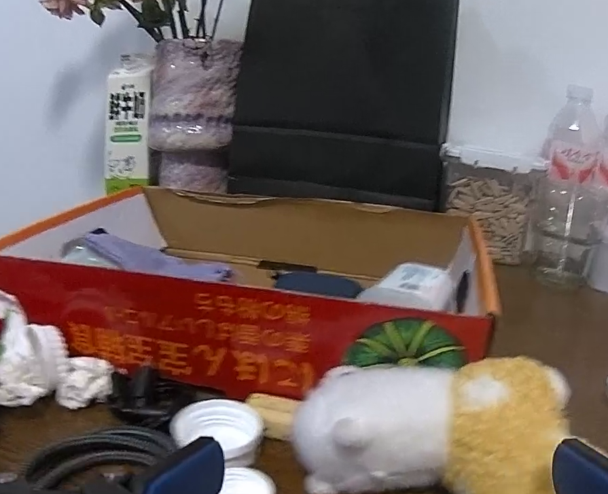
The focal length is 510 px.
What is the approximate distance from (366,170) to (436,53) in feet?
0.517

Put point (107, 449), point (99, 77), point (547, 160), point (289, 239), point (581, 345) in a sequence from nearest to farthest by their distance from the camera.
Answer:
1. point (107, 449)
2. point (581, 345)
3. point (289, 239)
4. point (547, 160)
5. point (99, 77)

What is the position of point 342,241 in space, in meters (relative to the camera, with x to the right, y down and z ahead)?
(0.035, -0.005, 0.473)

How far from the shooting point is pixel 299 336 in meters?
0.249

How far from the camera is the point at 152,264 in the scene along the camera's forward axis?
1.231 feet

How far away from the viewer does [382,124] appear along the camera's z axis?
562 millimetres

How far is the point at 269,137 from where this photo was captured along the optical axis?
61.4 centimetres

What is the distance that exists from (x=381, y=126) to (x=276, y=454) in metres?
0.420

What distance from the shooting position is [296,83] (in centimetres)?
59.0

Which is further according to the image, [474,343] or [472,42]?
[472,42]

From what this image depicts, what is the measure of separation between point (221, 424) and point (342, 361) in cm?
6.7

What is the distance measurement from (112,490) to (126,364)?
0.219 metres

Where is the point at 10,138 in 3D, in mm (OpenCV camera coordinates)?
(-638, -252, 942)

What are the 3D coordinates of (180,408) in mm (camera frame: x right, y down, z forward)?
(-66, 80, 246)

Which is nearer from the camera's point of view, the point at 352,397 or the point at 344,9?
the point at 352,397

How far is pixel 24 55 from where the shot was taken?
882 mm

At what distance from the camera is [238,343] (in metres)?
0.259

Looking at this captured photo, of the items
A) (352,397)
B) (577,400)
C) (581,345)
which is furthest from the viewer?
(581,345)

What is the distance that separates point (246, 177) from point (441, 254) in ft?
0.942

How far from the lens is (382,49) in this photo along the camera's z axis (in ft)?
1.783

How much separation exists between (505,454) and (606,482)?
82 millimetres

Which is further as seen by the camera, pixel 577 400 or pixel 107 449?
pixel 577 400

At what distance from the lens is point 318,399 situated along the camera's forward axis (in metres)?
0.202
